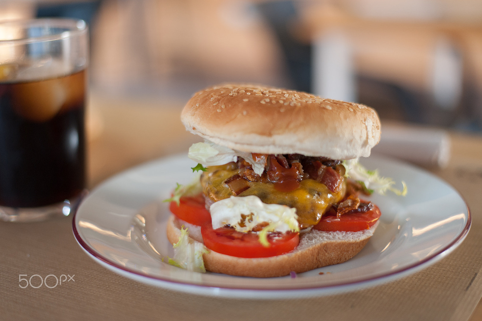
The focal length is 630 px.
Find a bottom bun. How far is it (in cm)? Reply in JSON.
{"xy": [286, 262], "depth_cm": 36.5}
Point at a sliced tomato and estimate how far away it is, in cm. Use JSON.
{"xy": [247, 242], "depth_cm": 36.8}
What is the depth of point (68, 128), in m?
0.44
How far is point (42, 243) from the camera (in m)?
0.40
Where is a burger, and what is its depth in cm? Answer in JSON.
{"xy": [274, 182], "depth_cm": 39.3}
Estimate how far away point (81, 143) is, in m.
0.46
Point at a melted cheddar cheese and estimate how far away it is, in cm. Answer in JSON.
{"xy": [296, 198], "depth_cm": 38.4}
